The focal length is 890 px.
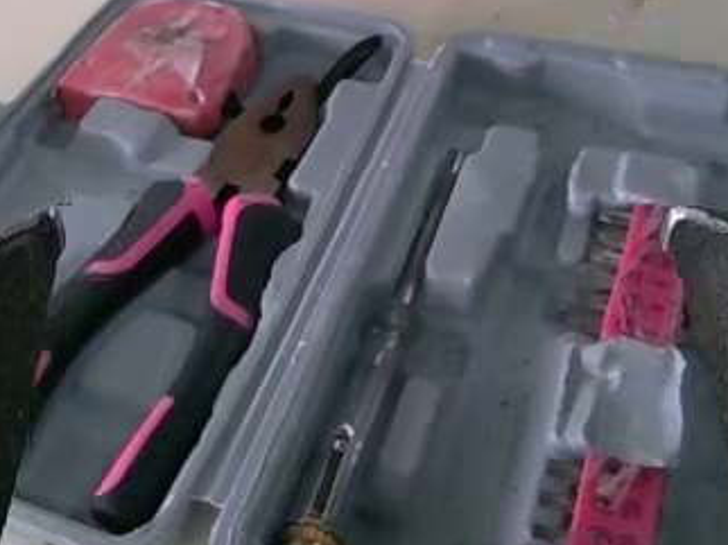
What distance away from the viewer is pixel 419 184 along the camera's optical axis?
0.26 metres

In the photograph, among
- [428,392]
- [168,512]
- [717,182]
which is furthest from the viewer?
[717,182]

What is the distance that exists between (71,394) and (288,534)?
0.225ft

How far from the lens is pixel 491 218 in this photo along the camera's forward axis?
0.25 m

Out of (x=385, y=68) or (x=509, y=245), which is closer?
(x=509, y=245)

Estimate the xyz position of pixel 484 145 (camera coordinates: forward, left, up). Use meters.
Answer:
(0.263, -0.036, 0.038)

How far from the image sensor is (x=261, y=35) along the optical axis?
0.30 metres

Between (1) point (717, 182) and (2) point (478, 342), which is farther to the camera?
(1) point (717, 182)

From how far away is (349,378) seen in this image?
21.9 cm

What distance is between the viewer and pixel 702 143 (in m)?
0.28

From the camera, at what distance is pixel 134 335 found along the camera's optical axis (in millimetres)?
230

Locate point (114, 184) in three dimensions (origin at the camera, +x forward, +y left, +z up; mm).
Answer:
(268, 77, 27)

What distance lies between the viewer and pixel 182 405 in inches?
8.32

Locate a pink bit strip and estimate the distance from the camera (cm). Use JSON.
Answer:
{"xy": [607, 464], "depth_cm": 20.1}

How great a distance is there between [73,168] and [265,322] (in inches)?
3.67

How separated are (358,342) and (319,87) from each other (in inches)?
3.93

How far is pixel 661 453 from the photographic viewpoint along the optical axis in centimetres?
20.1

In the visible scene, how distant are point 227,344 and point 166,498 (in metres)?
0.04

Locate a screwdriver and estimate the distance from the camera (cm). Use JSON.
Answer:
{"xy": [378, 385], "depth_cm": 21.9}
